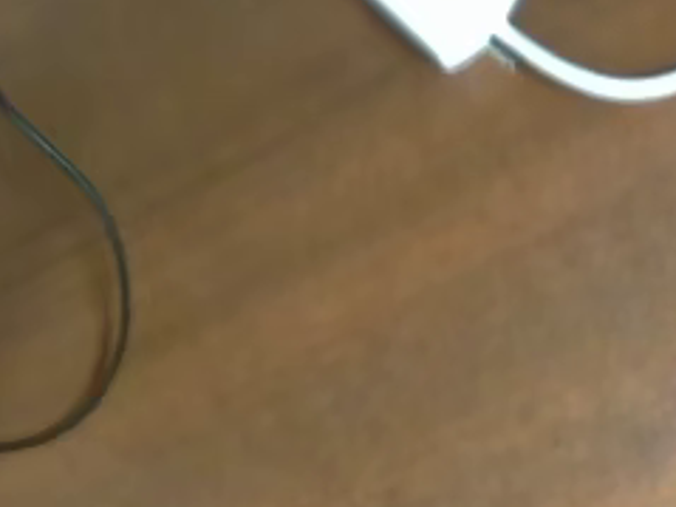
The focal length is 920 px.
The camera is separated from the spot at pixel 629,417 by 43 centimeters.
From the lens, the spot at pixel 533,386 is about 44 centimeters away.
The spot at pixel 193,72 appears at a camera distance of 51 centimeters.
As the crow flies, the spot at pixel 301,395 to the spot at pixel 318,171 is 12 centimeters.
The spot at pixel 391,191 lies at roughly 48 centimeters from the camera.
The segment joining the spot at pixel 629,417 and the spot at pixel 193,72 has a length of 29 centimeters.
